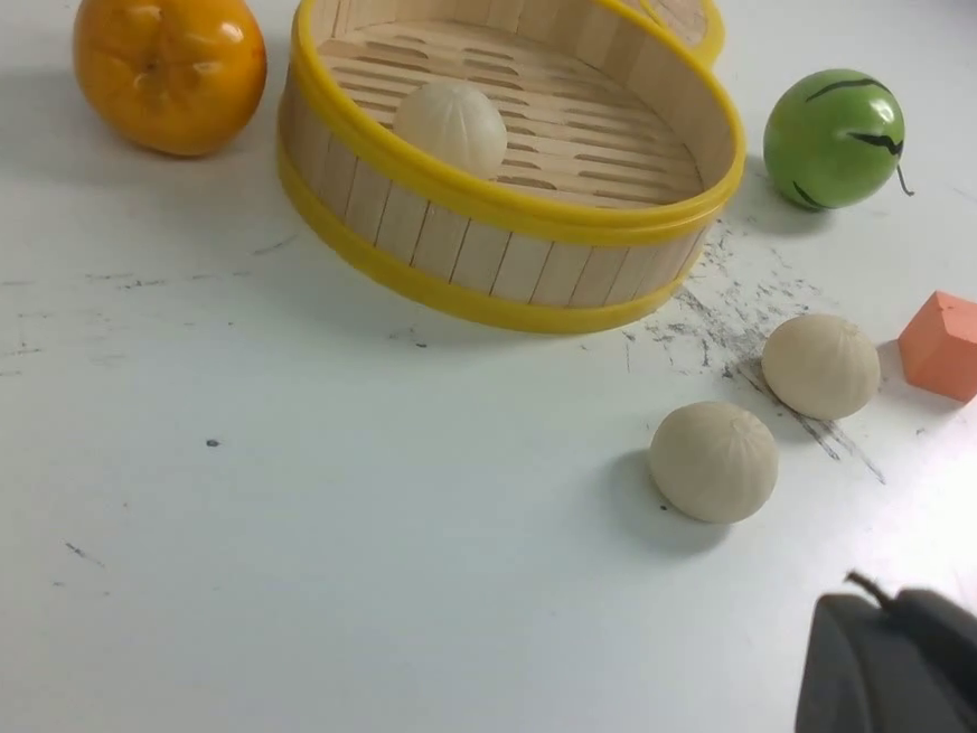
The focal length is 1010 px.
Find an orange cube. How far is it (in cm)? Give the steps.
Location: (954, 345)
Edges: (938, 393), (969, 301)
Apparent span = √((969 − 938)² + (393 − 301)²) = 97 px
Physical span ≈ 4.8 cm
Depth = focal length × physical span ÷ apparent span = 1010 × 4.8 ÷ 97 = 50.0 cm
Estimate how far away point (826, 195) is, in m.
0.57
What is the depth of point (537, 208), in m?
0.41
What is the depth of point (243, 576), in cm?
33.8
